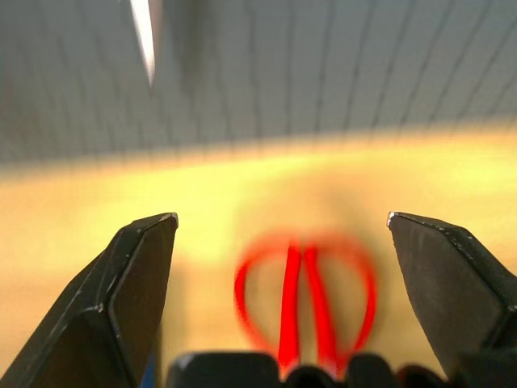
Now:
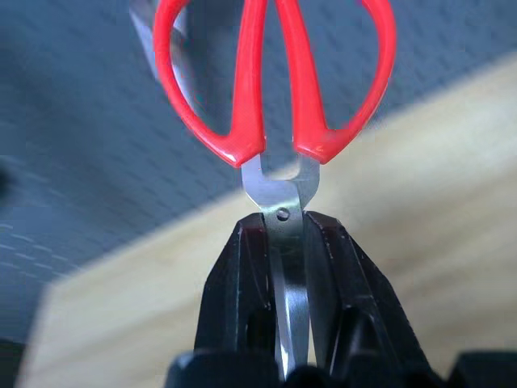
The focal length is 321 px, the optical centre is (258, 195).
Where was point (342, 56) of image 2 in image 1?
[348, 59]
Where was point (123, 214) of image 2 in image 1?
[16, 144]
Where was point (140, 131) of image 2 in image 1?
[59, 50]
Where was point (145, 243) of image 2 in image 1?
[38, 186]
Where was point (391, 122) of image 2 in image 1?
[369, 152]
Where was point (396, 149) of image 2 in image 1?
[363, 186]
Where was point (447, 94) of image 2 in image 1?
[435, 145]
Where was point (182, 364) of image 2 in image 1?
on the gripper
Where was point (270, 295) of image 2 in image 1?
on the gripper
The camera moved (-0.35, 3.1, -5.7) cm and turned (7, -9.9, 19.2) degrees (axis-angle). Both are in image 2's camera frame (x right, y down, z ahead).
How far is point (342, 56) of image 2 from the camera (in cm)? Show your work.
Same point in image 1: (348, 59)
Lens distortion: small
With the camera's turn undone = (348, 59) rotated by (-7, 9.9, -19.2) degrees = (359, 66)
Shift in x = 359 − 342 = 17 px
Pixels from centre = 359 − 258 = 101 px
Depth = (focal length × move right − pixels from centre × move ahead) ÷ shift = (321 × (-0.35) − 101 × (-5.7)) ÷ 17 = (-112.35 − (-575.7)) ÷ 17 = 463.35 ÷ 17 = 27.3 cm
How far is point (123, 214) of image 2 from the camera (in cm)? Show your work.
Same point in image 1: (16, 144)
Lens distortion: small
With the camera's turn undone = (16, 144) rotated by (-7, 9.9, -19.2) degrees = (96, 251)
Shift in y = 251 − 214 = 37 px
Pixels from centre = 251 − 195 = 56 px
Depth = (focal length × move down − pixels from centre × move ahead) ÷ shift = (321 × 3.1 − 56 × (-5.7)) ÷ 37 = (995.1 − (-319.2)) ÷ 37 = 1314.3 ÷ 37 = 35.5 cm
